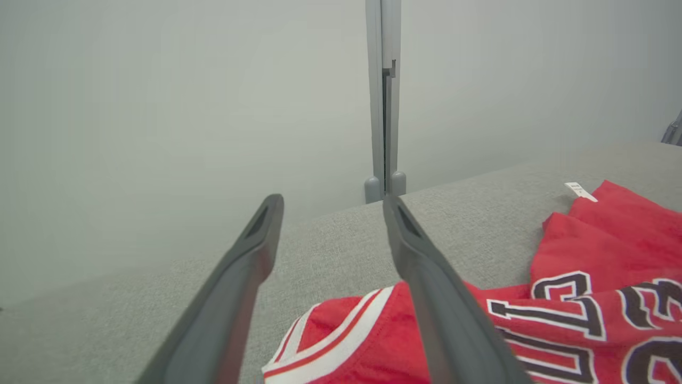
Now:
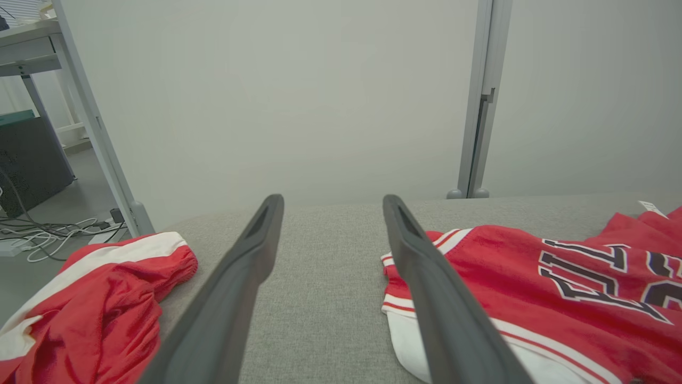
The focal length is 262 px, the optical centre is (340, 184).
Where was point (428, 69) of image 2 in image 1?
[315, 41]
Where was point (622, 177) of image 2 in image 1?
[523, 138]
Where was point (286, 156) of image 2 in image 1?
[153, 175]
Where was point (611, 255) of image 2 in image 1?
[583, 316]
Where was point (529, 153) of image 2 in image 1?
[439, 128]
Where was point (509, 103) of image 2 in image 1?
[412, 75]
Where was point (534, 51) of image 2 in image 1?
[431, 12]
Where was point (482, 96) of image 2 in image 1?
[384, 70]
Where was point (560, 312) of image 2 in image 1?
out of view
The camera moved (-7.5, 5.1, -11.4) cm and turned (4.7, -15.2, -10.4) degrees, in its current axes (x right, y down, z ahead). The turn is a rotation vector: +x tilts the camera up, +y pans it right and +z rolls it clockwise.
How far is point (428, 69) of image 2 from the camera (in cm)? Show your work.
Same point in image 1: (315, 41)
Lens distortion: small
Corrected for the turn = (315, 41) rotated by (-4.7, 15.2, 10.4) degrees = (408, 69)
Parallax in x = 408 - 428 = -20 px
Pixels from centre = 408 - 340 = 68 px
Depth = (focal length × move right - pixels from centre × move ahead) / parallax = (262 × (-7.5) - 68 × (-11.4)) / (-20) = (-1965 - (-775.2)) / (-20) = -1189.8 / (-20) = 59.5 cm
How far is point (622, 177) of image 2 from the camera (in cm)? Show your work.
Same point in image 1: (523, 138)
Lens distortion: too large to triangulate
Estimated depth ≈ 66.7 cm
